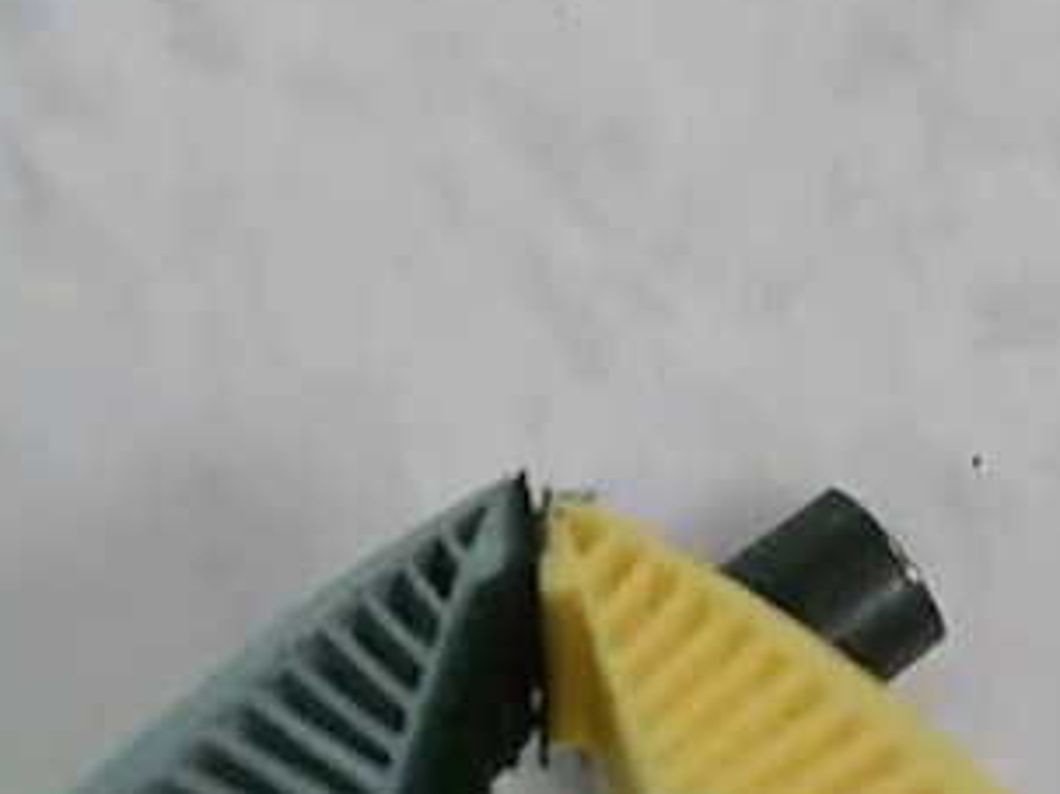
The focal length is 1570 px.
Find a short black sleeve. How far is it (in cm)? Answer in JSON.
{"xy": [837, 582], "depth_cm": 15.1}
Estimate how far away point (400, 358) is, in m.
0.171
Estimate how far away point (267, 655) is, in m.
0.109
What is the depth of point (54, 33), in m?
0.189
